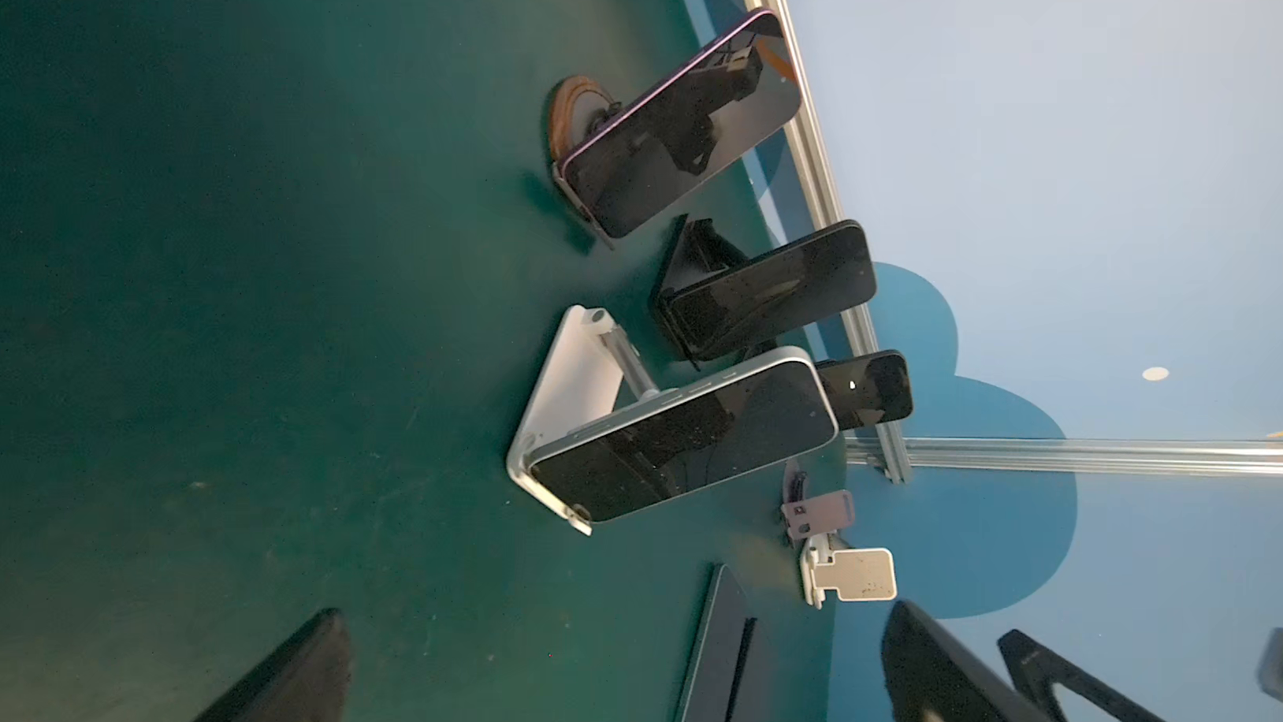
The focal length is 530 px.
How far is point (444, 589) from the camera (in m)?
0.237
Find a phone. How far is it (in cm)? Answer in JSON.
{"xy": [730, 98], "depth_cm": 29.7}
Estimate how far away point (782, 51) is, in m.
0.289
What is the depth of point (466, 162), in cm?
27.0
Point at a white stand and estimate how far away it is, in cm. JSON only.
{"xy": [593, 357], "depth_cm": 32.6}
